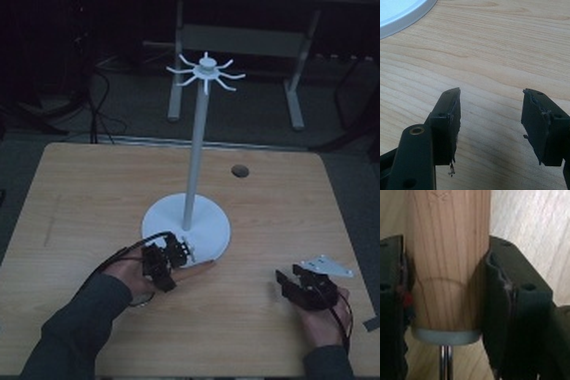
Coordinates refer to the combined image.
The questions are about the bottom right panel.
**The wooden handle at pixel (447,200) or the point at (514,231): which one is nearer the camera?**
The wooden handle at pixel (447,200)

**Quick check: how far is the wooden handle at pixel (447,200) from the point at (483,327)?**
Approx. 3.6 centimetres

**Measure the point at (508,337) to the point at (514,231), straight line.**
Approx. 5.7 centimetres

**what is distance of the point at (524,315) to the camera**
Approx. 7.9 centimetres

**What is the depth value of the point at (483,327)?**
Approx. 9.7 centimetres

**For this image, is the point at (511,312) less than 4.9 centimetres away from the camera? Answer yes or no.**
No

